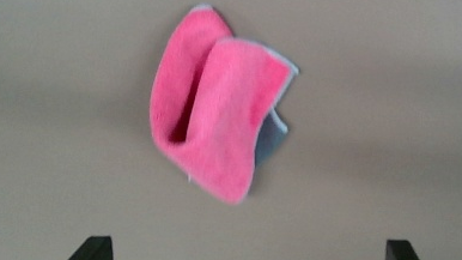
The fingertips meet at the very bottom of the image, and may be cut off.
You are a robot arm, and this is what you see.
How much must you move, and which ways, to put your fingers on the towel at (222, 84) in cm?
4.2 cm left, 2.8 cm up, 25.0 cm forward
